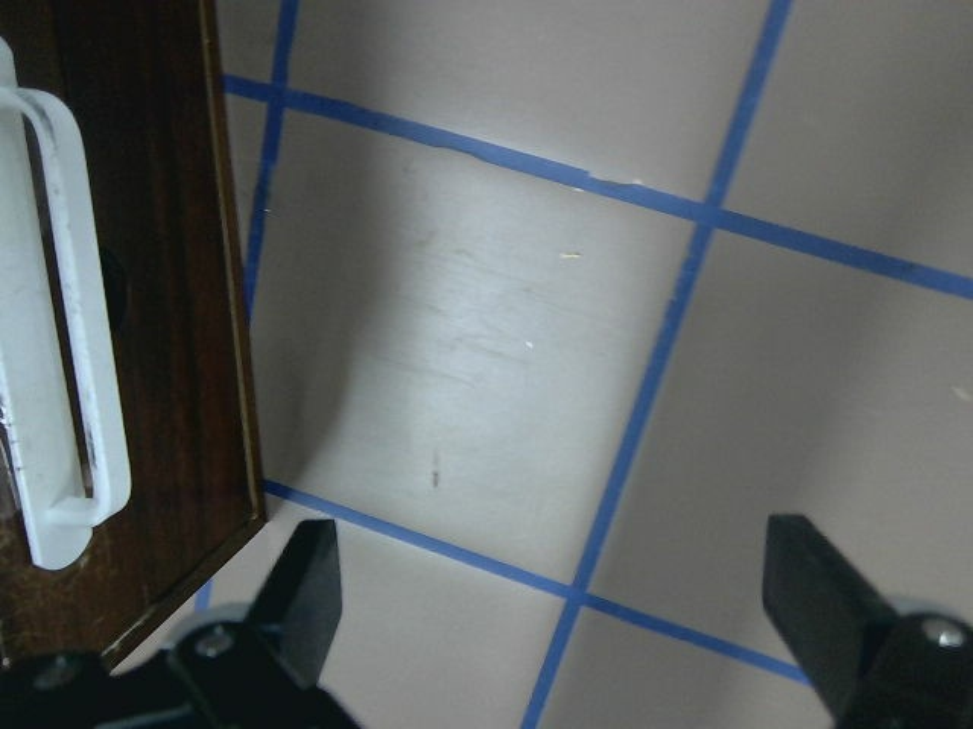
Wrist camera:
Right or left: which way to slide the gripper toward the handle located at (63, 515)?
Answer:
From what I can see, left.
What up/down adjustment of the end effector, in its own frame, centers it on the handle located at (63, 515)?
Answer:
Move 4.5 cm down.
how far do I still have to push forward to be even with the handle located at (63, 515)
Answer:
10.5 cm along the approach axis.
